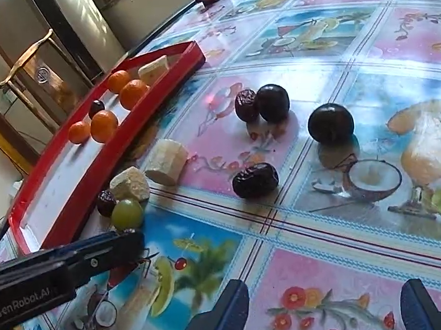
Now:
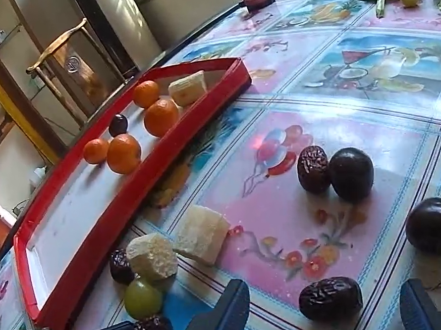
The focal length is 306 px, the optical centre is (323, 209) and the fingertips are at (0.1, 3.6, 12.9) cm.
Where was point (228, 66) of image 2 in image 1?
[185, 48]
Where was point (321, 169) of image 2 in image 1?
[250, 101]
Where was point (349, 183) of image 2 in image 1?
[269, 107]
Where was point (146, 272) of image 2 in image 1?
[126, 194]
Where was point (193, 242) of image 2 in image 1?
[160, 163]
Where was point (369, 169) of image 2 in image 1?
[284, 96]
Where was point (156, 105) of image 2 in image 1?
[129, 84]
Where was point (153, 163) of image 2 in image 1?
[128, 126]
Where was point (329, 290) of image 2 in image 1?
[251, 169]
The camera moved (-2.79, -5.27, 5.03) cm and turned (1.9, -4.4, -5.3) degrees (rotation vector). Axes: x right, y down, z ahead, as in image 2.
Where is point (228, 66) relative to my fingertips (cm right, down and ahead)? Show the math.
In image 1: (185, 48)
Lens distortion: too large to triangulate
Estimated depth: about 26.9 cm
Right of the camera: about -9.4 cm
Down from the camera: about -14.2 cm
Offset = (right, down, depth) - fingertips = (-9.4, -14.2, 26.9) - (0.1, 3.6, 12.9) = (-9.5, -17.8, 14.0) cm
Between the fingers? no
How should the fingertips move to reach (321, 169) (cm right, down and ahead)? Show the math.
In image 1: (250, 101)
Lens distortion: too large to triangulate
Estimated depth: about 16.1 cm
Right of the camera = (x - centre x) * depth / focal length = (321 - 323) * 16.1 / 306 = -0.1 cm
Down from the camera = (y - centre y) * depth / focal length = (169 - 209) * 16.1 / 306 = -2.1 cm
Offset = (right, down, depth) - fingertips = (-0.1, -2.1, 16.1) - (0.1, 3.6, 12.9) = (-0.2, -5.7, 3.2) cm
Between the fingers? no
